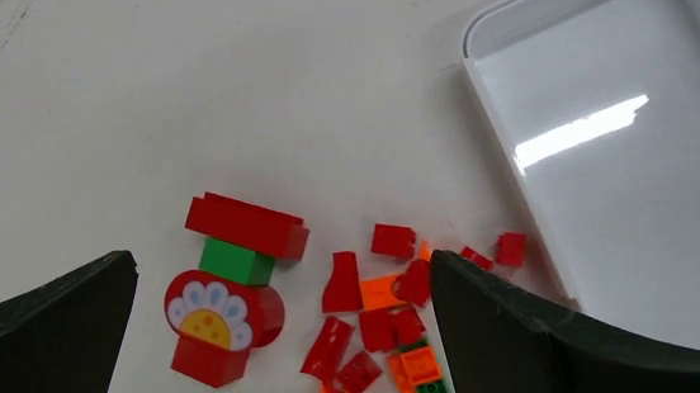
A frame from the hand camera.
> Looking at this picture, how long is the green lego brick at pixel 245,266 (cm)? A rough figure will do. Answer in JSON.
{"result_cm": 4}
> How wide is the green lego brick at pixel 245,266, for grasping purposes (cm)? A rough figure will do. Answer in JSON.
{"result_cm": 2}
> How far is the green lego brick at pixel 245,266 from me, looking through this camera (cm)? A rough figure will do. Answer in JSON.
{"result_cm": 27}
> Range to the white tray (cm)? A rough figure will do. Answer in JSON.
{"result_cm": 25}
